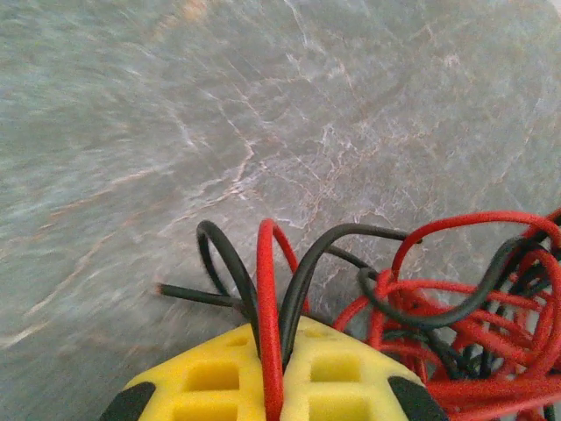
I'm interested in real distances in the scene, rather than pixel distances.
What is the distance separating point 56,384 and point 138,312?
0.026m

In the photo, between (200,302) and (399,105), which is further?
(399,105)

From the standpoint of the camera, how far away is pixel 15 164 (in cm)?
10.3

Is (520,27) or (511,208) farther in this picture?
(520,27)

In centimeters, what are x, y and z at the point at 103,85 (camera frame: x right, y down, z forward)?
(-6.3, -4.6, 12.5)

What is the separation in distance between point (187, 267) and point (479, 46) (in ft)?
1.069

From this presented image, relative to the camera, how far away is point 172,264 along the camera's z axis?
0.114 meters

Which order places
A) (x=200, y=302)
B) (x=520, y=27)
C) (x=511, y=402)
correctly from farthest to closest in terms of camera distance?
(x=520, y=27), (x=200, y=302), (x=511, y=402)

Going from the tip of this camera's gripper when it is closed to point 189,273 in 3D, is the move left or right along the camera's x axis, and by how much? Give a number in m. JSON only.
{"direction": "left", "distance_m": 0.030}

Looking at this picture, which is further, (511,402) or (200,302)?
(200,302)

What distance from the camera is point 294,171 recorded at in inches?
6.02

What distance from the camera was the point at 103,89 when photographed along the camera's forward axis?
0.124 m

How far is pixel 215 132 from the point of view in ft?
0.461

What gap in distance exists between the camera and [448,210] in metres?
0.196

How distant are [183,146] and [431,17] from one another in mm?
254

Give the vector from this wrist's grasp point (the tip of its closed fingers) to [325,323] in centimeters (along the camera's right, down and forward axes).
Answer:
(1.8, 0.8, 3.9)

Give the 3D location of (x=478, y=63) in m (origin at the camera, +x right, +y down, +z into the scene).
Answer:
(0.170, -0.125, 0.288)

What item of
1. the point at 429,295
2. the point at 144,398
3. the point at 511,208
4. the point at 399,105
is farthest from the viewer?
the point at 511,208

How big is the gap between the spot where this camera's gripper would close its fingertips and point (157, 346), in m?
0.039

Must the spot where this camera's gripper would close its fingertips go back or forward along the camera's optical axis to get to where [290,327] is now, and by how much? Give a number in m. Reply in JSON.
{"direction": "back", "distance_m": 0.021}

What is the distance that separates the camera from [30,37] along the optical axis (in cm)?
11.8

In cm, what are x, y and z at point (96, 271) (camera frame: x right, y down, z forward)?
(-5.4, 1.8, 10.3)

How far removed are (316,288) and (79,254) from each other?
8.4cm

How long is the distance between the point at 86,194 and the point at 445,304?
16.4 cm

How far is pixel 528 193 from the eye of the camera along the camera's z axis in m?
0.249

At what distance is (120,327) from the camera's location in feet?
0.331
